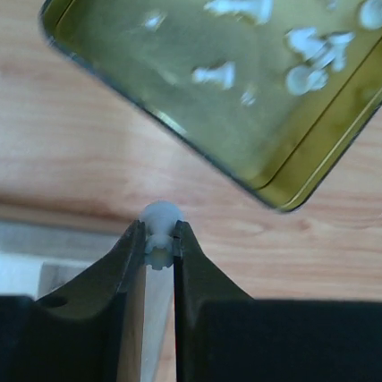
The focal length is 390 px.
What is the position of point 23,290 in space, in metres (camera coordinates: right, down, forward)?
(-0.102, 0.060, 0.232)

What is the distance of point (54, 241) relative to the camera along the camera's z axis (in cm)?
22.8

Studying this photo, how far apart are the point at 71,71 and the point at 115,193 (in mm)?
82

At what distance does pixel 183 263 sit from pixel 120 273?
1.6 cm

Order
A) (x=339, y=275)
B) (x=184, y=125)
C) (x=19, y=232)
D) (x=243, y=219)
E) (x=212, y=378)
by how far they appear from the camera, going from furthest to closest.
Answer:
(x=339, y=275) > (x=243, y=219) > (x=184, y=125) > (x=19, y=232) > (x=212, y=378)

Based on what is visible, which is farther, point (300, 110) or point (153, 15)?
point (300, 110)

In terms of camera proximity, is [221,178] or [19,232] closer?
[19,232]

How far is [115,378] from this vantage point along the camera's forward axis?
0.198 feet

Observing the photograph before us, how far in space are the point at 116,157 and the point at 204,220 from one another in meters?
0.076

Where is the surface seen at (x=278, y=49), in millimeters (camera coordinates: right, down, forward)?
(56, -91, 245)

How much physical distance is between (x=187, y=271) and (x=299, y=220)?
0.694 feet

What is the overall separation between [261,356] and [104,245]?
0.705 feet

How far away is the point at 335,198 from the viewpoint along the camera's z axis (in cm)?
28.9

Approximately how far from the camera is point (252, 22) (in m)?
0.238

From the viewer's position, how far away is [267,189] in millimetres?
263

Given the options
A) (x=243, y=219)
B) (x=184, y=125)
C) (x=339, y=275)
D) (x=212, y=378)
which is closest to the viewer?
(x=212, y=378)

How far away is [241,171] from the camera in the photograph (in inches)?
10.47

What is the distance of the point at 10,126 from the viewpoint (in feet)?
0.753

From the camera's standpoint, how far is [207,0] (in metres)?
0.229

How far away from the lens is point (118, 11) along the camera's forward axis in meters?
0.221

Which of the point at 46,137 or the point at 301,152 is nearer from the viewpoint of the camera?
the point at 46,137

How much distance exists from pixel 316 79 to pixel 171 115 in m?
0.096

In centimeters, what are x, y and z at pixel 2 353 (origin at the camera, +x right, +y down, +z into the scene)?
(-1.5, 1.3, 3.0)
